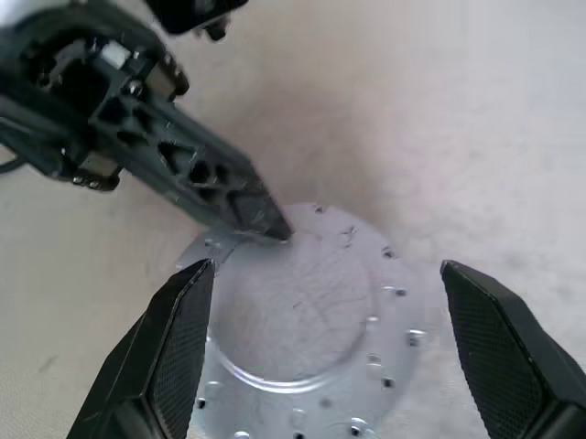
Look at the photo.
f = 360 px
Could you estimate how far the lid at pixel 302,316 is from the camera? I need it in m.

about 0.112 m

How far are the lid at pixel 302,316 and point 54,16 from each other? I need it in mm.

about 108 mm

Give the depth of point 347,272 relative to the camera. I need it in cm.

about 11.8 cm

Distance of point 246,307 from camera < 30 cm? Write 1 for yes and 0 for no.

1

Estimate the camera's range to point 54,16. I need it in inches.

about 3.7 in

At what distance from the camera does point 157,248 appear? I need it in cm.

about 17.9 cm

